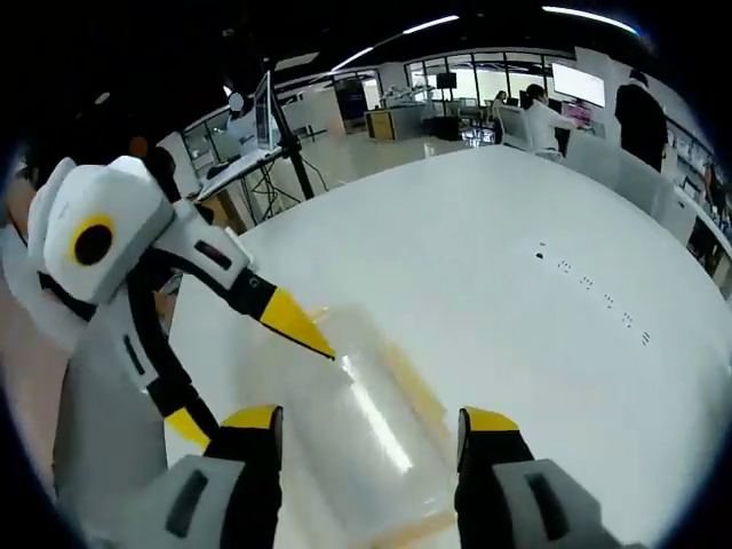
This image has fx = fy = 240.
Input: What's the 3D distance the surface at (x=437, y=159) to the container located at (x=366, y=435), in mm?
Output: Approximately 752 millimetres.
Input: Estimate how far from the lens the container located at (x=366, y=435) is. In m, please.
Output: 0.184 metres, roughly.
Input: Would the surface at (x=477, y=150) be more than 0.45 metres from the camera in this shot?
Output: Yep
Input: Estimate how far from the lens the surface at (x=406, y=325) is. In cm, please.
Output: 25.8 centimetres from the camera.
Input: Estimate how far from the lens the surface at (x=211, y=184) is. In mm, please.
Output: Looks like 564 millimetres.
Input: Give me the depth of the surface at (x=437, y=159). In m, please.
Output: Depth: 0.654 metres.
